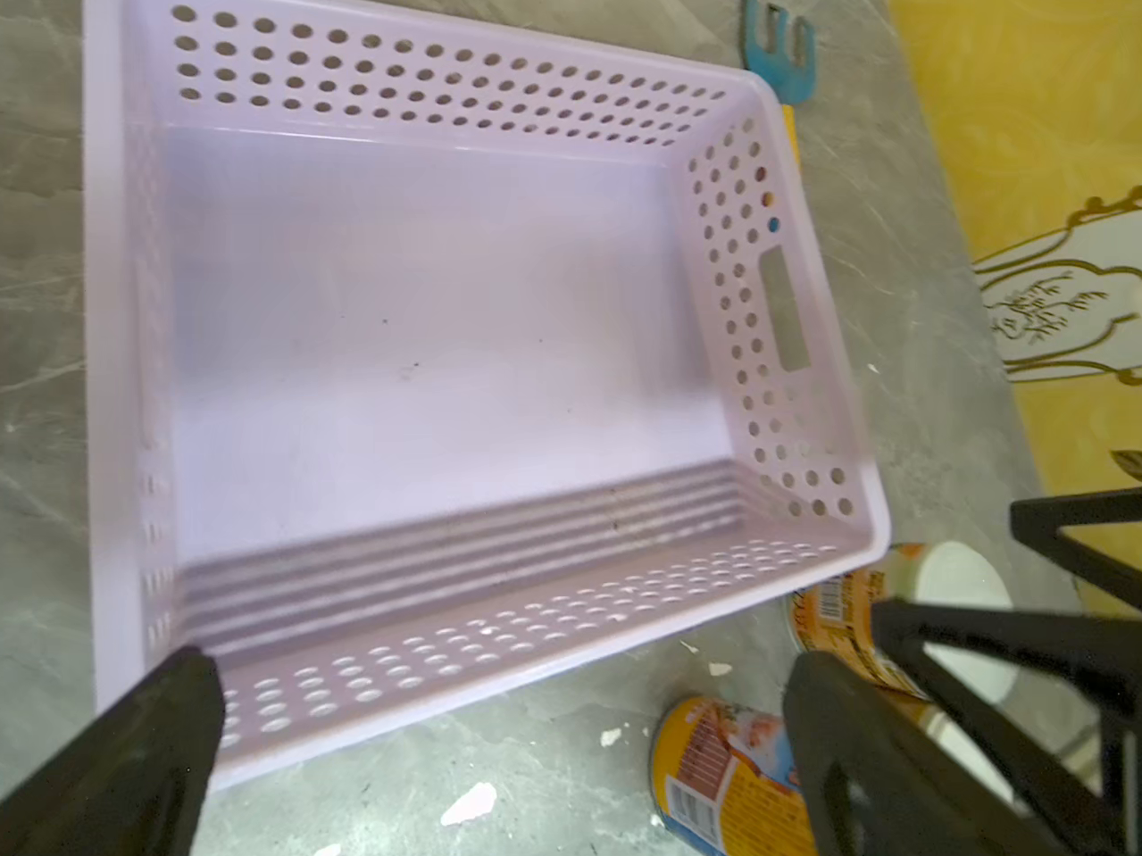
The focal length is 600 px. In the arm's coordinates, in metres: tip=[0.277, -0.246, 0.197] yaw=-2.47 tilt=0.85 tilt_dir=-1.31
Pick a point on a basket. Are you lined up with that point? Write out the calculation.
Basket: at (480, 429)
Spot straight below the gripper: (312, 589)
Gap right in the image ≈ 0.079 m
Gap up in the image ≈ 0.071 m
Image right, in the arm's axes = (cos(yaw), sin(yaw)) = (cos(-2.47), sin(-2.47)) = (-0.783, -0.622)
Image up, in the arm's axes = (-sin(yaw), cos(yaw)) = (0.622, -0.783)
Move = gap right × image right + gap up × image up = 0.079 × (-0.783, -0.622) + 0.071 × (0.622, -0.783) = (-0.018, -0.105) m
Goal = tip + move = (0.277, -0.246) + (-0.018, -0.105) = (0.259, -0.351) m
Length of the move = √((-0.018)² + (-0.105)²) = 0.107 m
Lined up (within 0.02 m)? 0.107 ≥ 0.02, so no
